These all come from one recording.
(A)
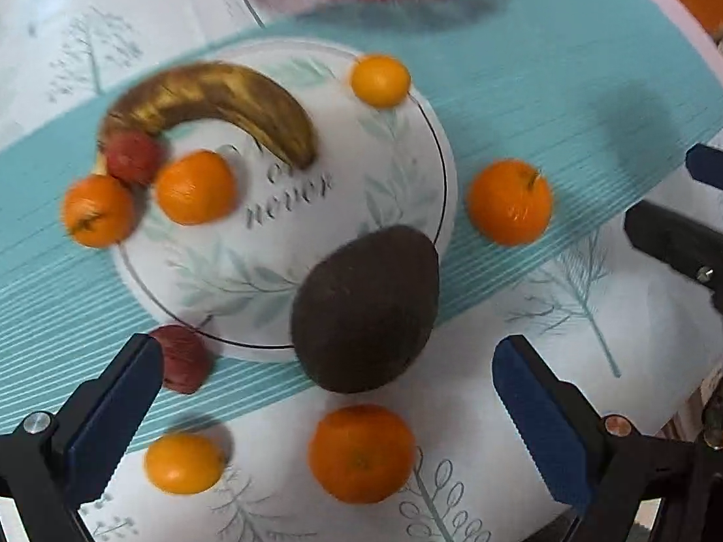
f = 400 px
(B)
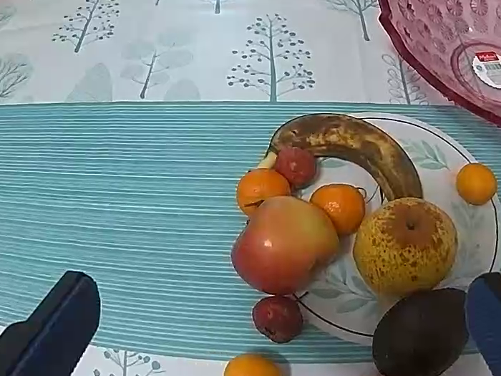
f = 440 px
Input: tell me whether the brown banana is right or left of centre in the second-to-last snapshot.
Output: left
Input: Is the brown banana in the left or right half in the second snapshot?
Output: right
